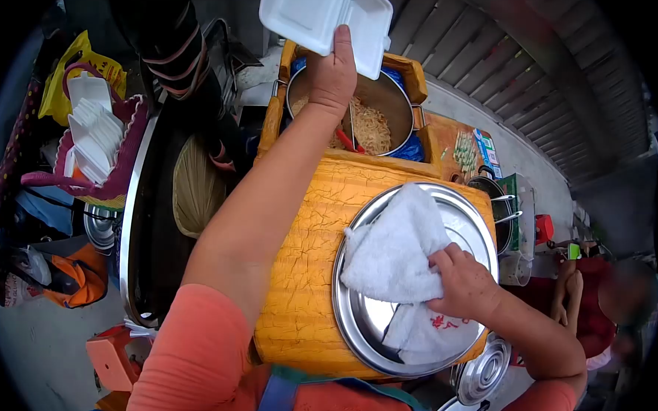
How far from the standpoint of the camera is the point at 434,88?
1649mm

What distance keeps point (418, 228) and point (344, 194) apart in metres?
0.13

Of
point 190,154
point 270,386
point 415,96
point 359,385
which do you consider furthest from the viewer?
point 415,96

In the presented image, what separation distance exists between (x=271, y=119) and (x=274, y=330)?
0.42 metres

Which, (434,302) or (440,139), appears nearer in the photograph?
(434,302)

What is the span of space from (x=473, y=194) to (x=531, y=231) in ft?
2.19

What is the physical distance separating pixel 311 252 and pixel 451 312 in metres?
0.23

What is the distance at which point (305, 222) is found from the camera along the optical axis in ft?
1.17

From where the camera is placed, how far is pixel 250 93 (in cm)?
78.4

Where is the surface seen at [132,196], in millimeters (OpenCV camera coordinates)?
(-280, -19, 235)

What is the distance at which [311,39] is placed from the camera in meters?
0.20

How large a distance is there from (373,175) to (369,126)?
39.9 cm

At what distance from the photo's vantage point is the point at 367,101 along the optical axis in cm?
80.3

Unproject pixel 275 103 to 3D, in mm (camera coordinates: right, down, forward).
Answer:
(-120, -236, 477)

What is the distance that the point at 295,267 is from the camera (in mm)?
338

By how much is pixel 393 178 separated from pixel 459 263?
0.19 m

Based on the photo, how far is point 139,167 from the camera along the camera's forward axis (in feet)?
0.80

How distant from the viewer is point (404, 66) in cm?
59.0

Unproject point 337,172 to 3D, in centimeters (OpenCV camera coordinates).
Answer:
(1.5, -5.6, 38.5)

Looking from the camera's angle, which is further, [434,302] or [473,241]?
[473,241]

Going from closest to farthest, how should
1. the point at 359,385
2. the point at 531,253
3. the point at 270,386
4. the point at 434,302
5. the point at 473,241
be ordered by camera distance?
1. the point at 270,386
2. the point at 359,385
3. the point at 434,302
4. the point at 473,241
5. the point at 531,253

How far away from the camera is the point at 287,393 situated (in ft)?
0.59

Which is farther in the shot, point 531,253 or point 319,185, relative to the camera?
point 531,253
